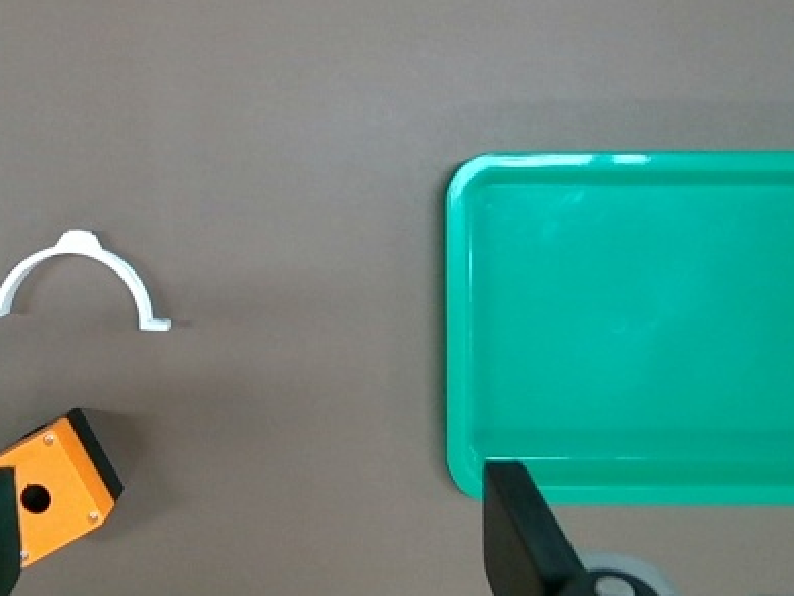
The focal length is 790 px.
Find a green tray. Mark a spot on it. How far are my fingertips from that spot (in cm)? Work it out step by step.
Where the fingertips would meet: pixel (250, 478), depth: about 16.4 cm
Green tray: pixel (672, 319), depth: about 61.6 cm
Forward = object depth - fingertip depth = 61.6 - 16.4 = 45.2 cm
Right of the fingertips: about 30.0 cm
Down from the fingertips: about 4.1 cm
Straight-line distance = sqrt(forward^2 + right^2 + down^2) = sqrt(45.2^2 + 30.0^2 + 4.1^2) = 54.4 cm
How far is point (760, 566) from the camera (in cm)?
61.1
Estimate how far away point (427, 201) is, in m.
0.62
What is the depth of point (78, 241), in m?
0.61
